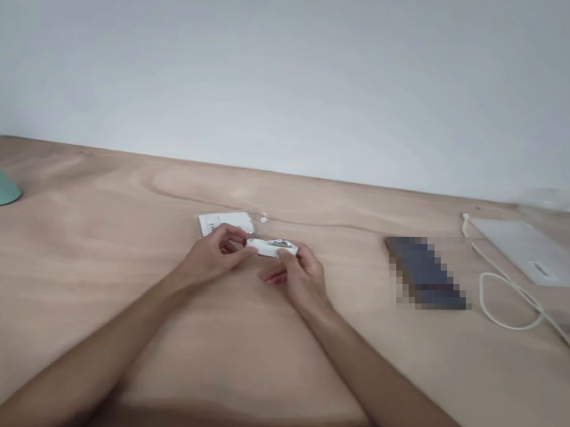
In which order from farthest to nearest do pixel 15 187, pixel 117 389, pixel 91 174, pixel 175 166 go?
pixel 175 166
pixel 91 174
pixel 15 187
pixel 117 389

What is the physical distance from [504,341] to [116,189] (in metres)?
0.715

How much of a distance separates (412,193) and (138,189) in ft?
2.152

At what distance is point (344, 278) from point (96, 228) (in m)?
0.435

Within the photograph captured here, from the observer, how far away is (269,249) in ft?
1.231

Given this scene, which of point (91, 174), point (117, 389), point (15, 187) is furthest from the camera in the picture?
point (91, 174)

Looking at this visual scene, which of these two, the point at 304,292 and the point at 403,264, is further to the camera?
the point at 403,264

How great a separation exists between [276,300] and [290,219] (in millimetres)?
205

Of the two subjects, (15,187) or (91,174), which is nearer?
(15,187)

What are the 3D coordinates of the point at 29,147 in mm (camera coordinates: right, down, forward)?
(-590, -207, 451)

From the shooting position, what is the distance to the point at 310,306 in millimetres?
328

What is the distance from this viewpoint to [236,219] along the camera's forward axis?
17.33 inches

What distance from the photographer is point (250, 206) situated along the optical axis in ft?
1.655

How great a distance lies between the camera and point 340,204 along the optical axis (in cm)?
58.9

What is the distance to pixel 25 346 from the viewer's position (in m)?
0.219

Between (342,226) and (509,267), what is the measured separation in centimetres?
31.7

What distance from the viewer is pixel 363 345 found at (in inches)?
12.13

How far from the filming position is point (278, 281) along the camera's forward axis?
379 millimetres

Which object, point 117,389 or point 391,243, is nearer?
point 117,389

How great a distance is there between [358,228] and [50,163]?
26.79 inches

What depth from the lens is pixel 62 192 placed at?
389 mm

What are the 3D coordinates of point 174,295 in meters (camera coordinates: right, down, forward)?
(-0.135, 0.135, 0.281)

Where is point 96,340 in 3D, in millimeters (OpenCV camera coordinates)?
(-191, 175, 212)
